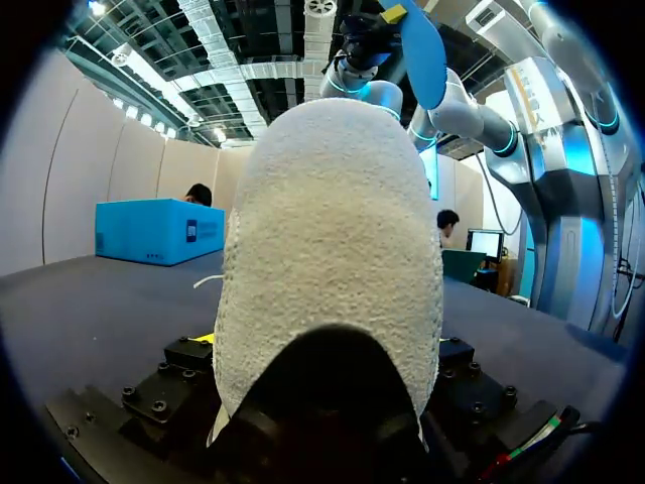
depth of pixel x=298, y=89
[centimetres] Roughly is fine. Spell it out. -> Four hundred fifteen centimetres.
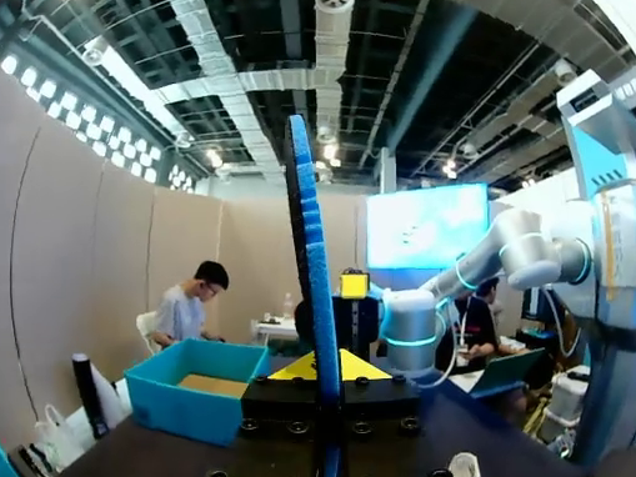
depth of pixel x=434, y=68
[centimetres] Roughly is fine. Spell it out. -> Three hundred fifty-two centimetres.
